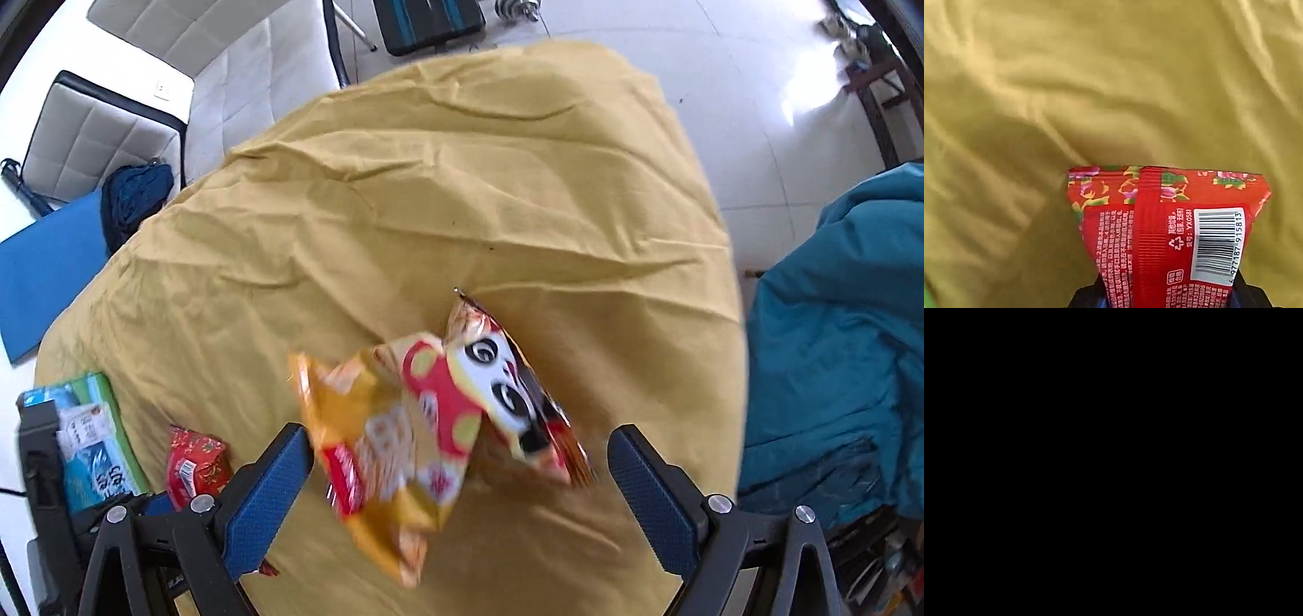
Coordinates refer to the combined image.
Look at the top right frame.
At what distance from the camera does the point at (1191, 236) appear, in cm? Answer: 7.6cm
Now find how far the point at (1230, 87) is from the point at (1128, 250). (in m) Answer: 0.097m
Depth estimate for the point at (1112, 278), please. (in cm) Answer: 8.2cm
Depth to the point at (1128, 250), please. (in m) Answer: 0.080m
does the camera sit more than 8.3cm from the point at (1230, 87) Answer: yes
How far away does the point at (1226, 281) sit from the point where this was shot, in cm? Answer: 7.7cm
